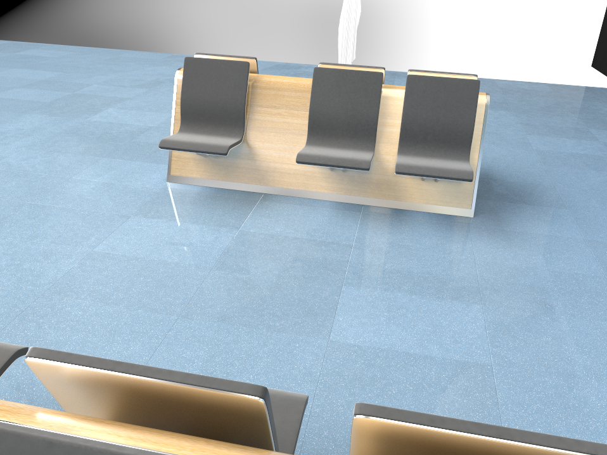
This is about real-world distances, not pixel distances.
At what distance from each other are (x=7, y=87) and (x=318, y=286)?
18.4 ft

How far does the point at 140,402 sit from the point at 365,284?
6.70 ft

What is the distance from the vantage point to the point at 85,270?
309 cm

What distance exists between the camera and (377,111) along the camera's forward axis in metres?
3.91

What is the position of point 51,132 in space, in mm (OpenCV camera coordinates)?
(-2371, -895, 5275)

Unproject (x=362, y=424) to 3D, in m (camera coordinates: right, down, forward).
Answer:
(0.11, 0.36, 1.02)

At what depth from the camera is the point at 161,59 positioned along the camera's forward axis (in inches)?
347

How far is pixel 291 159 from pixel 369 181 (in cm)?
59

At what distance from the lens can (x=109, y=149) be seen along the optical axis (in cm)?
489

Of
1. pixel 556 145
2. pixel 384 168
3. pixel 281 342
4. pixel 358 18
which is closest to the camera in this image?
pixel 281 342

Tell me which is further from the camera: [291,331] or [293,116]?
[293,116]

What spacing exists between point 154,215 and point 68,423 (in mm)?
2754

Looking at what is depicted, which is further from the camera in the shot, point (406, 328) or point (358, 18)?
point (358, 18)

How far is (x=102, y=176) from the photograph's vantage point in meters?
4.33

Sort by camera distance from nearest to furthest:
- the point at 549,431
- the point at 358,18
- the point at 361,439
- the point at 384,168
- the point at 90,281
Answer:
the point at 361,439 → the point at 549,431 → the point at 90,281 → the point at 384,168 → the point at 358,18

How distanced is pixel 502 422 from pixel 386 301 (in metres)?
0.89

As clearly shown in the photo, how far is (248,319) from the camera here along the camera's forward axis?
2.75m

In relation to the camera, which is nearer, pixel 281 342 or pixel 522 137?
pixel 281 342

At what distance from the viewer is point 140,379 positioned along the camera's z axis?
106cm

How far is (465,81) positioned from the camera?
3.80m

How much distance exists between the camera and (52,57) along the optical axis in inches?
340

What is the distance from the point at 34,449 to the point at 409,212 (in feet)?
10.8

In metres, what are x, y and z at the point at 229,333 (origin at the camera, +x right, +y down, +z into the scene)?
(-0.35, 0.50, 2.63)
